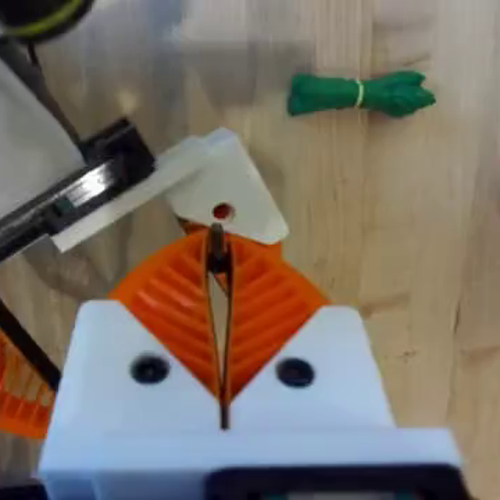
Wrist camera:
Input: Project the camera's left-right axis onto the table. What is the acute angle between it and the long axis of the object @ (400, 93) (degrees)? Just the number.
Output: 1
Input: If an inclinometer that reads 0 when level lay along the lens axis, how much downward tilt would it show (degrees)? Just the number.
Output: 68
